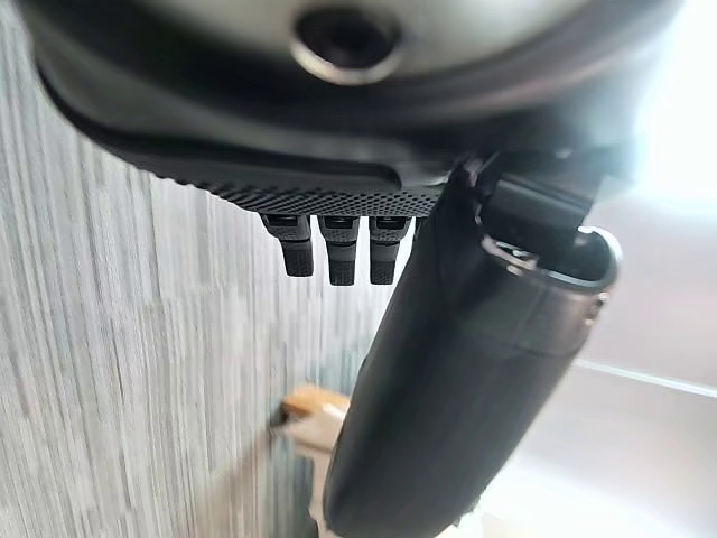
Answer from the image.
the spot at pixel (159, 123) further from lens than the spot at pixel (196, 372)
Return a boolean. False
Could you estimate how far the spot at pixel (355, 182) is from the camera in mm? 72mm
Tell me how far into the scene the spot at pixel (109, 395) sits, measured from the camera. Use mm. 628mm
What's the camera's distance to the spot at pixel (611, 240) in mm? 65mm
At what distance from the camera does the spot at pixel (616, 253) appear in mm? 63mm
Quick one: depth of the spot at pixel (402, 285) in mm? 71mm
